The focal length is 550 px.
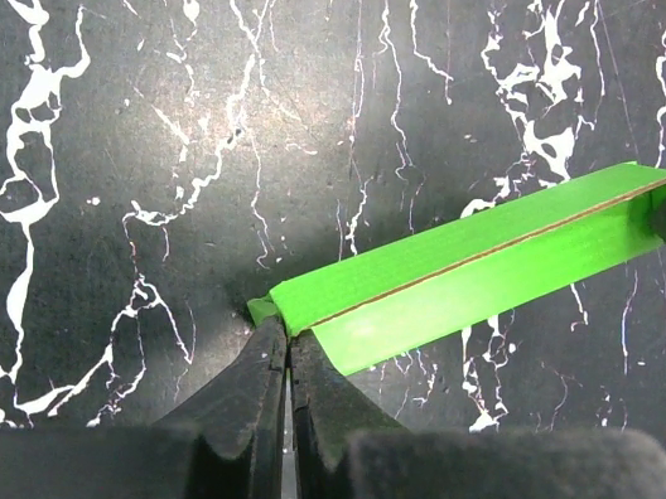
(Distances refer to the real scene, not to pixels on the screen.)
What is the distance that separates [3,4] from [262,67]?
0.095 meters

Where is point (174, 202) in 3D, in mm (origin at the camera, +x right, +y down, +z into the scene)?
(-63, -19, 212)

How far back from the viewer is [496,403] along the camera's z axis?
0.268 metres

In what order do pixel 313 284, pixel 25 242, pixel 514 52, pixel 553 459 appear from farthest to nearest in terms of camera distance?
1. pixel 514 52
2. pixel 25 242
3. pixel 313 284
4. pixel 553 459

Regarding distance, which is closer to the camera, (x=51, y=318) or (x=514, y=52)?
(x=51, y=318)

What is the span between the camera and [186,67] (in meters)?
0.208

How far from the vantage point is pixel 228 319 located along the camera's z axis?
0.733 feet

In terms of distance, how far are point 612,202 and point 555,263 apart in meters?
0.023

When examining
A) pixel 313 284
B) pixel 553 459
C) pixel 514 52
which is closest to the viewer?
pixel 553 459

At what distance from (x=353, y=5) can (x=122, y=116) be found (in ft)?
0.338

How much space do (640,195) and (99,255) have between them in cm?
18.6

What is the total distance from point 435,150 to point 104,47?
0.462 ft

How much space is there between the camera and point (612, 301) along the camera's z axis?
282 mm

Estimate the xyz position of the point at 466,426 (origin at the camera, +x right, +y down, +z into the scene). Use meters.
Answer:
(0.064, 0.085, 0.264)

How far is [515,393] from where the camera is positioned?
27.0 cm

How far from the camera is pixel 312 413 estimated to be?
0.083 m

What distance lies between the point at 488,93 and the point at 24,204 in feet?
0.649

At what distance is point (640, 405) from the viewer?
0.970 feet

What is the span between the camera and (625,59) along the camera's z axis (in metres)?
0.269

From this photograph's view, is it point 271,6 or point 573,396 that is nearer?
point 271,6

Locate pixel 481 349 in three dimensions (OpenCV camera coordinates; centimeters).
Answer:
(7.0, 4.8, 26.2)

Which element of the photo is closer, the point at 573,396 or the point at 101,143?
the point at 101,143

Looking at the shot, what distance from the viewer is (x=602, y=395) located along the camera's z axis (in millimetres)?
287
